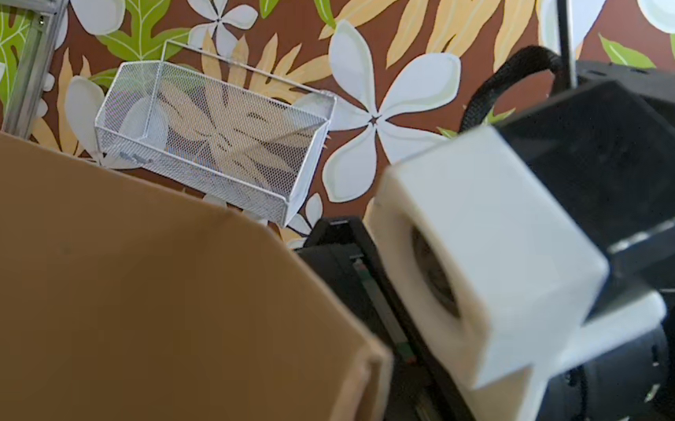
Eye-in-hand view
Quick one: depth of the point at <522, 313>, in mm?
90 millimeters
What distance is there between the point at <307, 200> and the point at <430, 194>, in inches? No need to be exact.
25 inches
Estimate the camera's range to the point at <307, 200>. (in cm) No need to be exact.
72 centimeters
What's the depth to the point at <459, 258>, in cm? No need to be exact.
9 centimeters
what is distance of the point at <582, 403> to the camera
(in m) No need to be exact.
0.20 meters
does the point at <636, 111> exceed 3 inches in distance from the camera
yes
